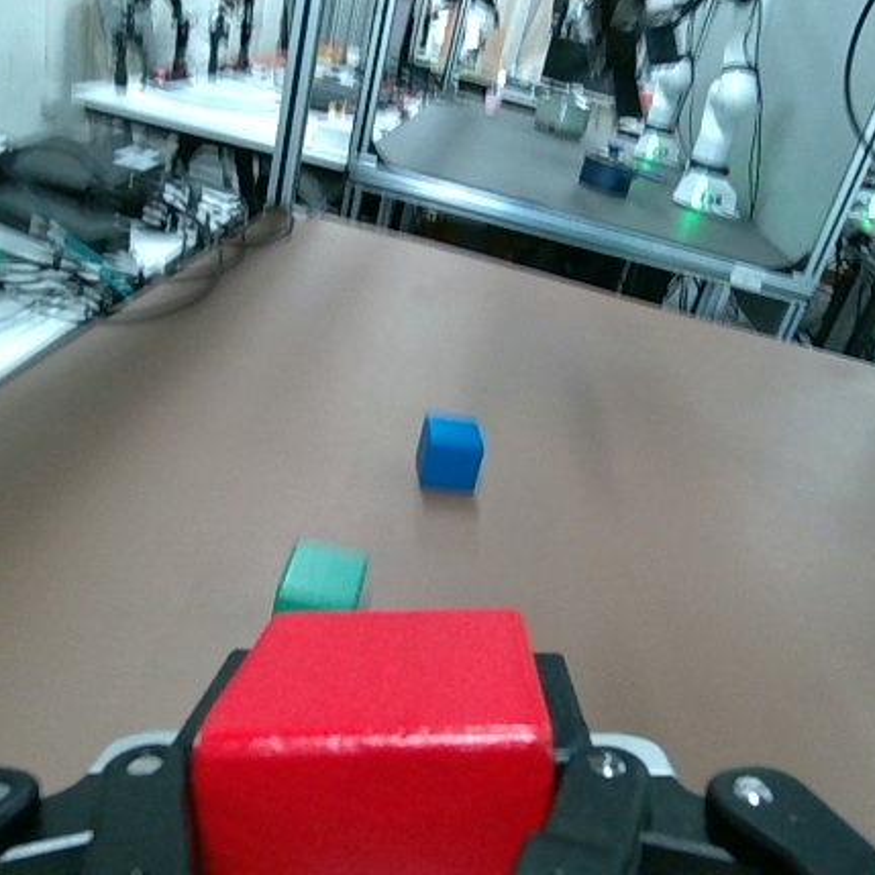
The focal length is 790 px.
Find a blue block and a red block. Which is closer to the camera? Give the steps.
Blue block: pixel (449, 457), depth: about 70.3 cm
Red block: pixel (378, 743), depth: about 10.4 cm
Comparison: 10.4 < 70.3
Answer: red block
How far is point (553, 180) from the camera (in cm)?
248.0
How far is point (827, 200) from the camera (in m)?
2.058
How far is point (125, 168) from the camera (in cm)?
127.0
